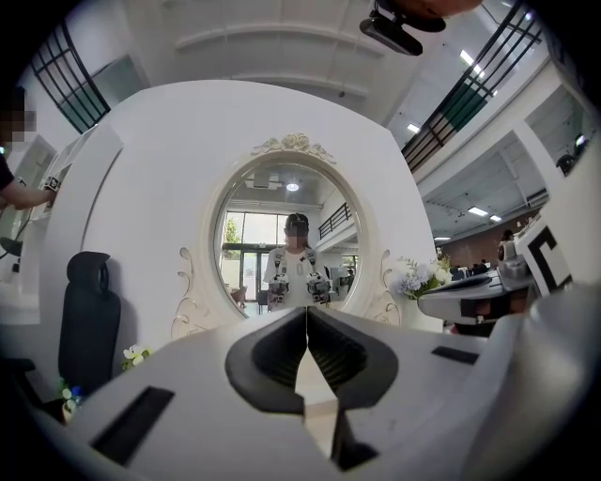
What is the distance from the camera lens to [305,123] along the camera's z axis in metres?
0.544

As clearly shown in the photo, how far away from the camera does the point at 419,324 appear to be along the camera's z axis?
352mm

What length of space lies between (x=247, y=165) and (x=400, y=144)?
183.33 inches

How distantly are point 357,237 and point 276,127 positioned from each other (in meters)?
0.544

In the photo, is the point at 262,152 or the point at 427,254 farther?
the point at 427,254

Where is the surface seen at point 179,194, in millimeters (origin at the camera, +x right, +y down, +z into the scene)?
(-380, -137, 347)

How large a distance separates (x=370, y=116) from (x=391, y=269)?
440.0 centimetres

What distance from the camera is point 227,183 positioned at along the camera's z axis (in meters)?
0.376

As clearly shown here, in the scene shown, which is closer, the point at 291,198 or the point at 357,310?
the point at 357,310

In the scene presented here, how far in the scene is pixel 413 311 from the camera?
0.380 m

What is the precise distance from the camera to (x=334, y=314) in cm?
9.3

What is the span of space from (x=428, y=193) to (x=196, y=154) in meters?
3.256

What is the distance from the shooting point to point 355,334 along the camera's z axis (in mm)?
65

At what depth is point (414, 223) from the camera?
53.8cm

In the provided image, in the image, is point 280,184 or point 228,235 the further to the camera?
point 280,184

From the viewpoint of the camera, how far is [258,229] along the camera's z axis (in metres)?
0.410

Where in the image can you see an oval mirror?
(286, 240)

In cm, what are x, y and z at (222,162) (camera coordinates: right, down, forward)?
(-26.5, -24.9, 39.5)
